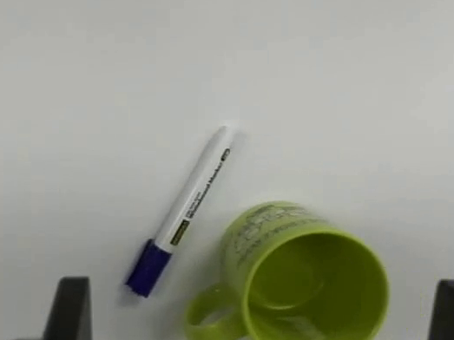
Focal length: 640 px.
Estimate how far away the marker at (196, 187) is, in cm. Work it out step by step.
True span ≈ 13.1 cm
Opposite edges: (133, 291), (232, 129)
Apparent span = √((232 − 133)² + (291 − 129)²) = 190 px
Distance = focal length × true span ÷ apparent span = 640 × 13.1 ÷ 190 = 44.1 cm
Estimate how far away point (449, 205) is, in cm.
45.9
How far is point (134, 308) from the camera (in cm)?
46.4
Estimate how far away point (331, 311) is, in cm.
42.5
